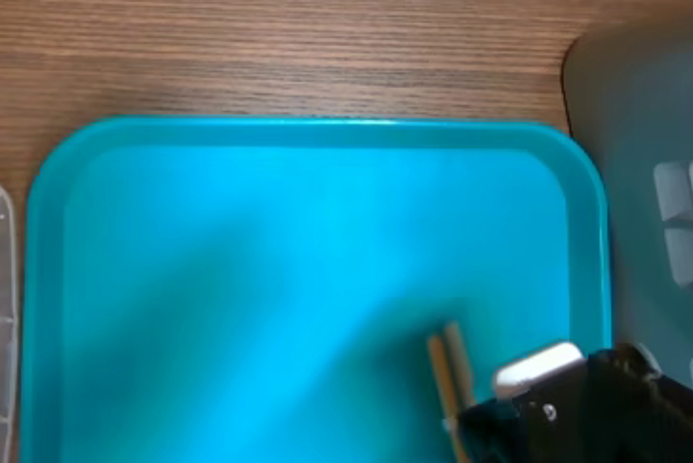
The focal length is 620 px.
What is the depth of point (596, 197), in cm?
33.6
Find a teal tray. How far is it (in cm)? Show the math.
Position in the image: (259, 250)
Edge pixels: (25, 306), (608, 306)
Apparent size = 608 - 25 = 583 px
Actual size: about 29.9 cm
Distance = focal length * actual size / apparent size = 620 * 29.9 / 583 = 31.8 cm
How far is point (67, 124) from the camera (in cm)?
31.0
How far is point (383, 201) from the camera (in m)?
0.332
